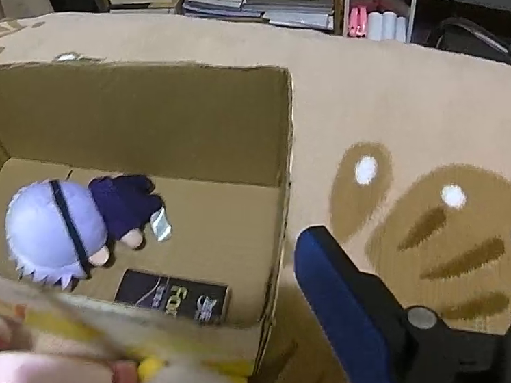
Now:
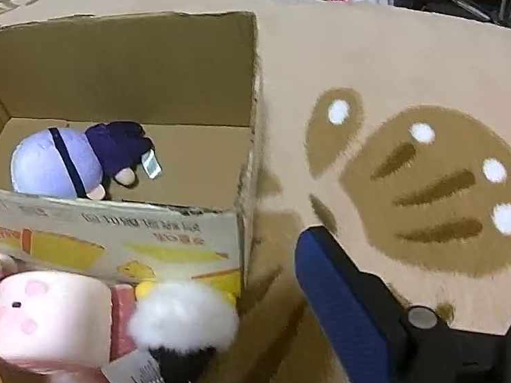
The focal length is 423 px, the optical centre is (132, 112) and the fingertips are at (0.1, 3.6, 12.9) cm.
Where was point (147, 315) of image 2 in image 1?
out of view
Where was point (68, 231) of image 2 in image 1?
[66, 307]
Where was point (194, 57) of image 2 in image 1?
[217, 112]
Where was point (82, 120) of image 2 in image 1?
[87, 166]
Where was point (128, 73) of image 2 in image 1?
[140, 124]
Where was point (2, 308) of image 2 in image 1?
out of view
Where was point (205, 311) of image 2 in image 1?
out of view
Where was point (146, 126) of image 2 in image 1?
[157, 179]
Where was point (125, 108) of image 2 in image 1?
[135, 159]
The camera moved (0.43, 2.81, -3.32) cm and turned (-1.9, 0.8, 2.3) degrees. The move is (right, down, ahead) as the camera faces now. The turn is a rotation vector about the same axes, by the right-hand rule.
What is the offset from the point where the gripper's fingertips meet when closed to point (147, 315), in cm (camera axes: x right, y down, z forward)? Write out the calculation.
In image 1: out of view, so can't triangulate
Depth ≈ 21.1 cm
Right of the camera ≈ 0.8 cm
Down from the camera ≈ 11.0 cm
Offset = (right, down, depth) - fingertips = (0.8, 11.0, 21.1) - (0.1, 3.6, 12.9) = (0.7, 7.4, 8.2) cm
Between the fingers? no
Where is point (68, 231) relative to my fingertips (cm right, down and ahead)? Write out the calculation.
In image 1: (66, 307)
Lens distortion: too large to triangulate
Depth ≈ 22.0 cm
Right of the camera ≈ -3.4 cm
Down from the camera ≈ 6.4 cm
Offset = (right, down, depth) - fingertips = (-3.4, 6.4, 22.0) - (0.1, 3.6, 12.9) = (-3.5, 2.8, 9.1) cm
Between the fingers? no
